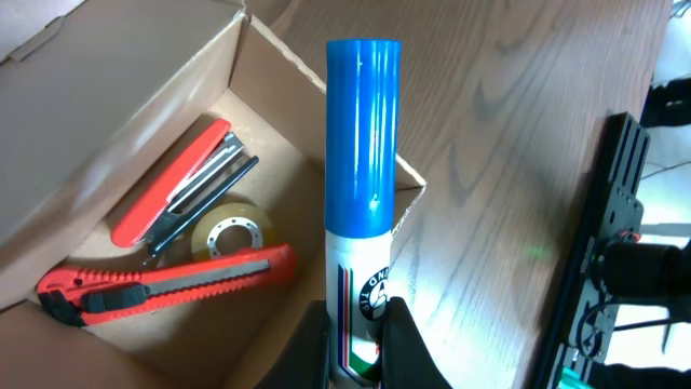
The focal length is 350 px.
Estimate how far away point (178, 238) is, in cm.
23.7
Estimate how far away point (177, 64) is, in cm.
16.4
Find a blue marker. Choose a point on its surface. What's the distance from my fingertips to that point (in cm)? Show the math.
Where the fingertips would meet: pixel (344, 319), depth ≈ 9.5 cm
Blue marker: pixel (363, 59), depth ≈ 6.7 cm
Forward = object depth − fingertip depth = 6.7 − 9.5 = -2.8 cm
Right of the fingertips ≈ 0.4 cm
Down from the fingertips ≈ -6.0 cm
Total distance = √(forward² + right² + down²) = √((-2.8)² + 0.4² + (-6.0)²) = 6.6 cm
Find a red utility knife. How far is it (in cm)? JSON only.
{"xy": [87, 297], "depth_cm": 20.1}
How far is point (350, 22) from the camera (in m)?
0.31
